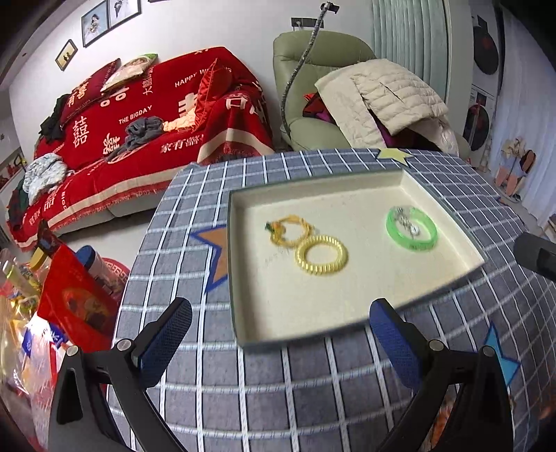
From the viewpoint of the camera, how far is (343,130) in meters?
0.626

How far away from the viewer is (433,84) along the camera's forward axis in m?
0.780

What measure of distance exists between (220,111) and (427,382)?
937 millimetres

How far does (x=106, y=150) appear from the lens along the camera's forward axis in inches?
44.93

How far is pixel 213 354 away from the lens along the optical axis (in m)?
0.168

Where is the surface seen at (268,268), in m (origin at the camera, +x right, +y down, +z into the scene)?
(-0.013, 0.032, 0.229)

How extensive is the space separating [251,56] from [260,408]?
1792 millimetres

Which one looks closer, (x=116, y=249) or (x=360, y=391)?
(x=360, y=391)

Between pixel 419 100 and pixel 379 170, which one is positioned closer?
pixel 379 170

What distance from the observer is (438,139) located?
58.7 cm

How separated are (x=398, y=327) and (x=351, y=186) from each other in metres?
0.270

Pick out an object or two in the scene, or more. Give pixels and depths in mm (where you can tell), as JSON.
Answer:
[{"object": "green bangle", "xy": [412, 232]}, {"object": "red sofa", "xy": [139, 122], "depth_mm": 967}, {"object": "charm", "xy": [288, 229], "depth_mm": 266}, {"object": "yellow coil hair tie", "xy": [321, 256]}, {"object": "coat", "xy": [365, 97], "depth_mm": 569}, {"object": "cream tray", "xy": [348, 188], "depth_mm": 313}]

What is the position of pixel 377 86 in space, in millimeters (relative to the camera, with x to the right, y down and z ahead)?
(329, -513, 540)

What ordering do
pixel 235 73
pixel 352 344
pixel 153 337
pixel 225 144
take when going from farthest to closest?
pixel 235 73, pixel 225 144, pixel 352 344, pixel 153 337

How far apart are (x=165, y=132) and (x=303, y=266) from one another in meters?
1.243

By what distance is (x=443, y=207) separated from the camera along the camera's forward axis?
0.781 ft

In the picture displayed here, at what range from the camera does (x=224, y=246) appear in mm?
261

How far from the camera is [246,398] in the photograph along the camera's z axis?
13.9 cm
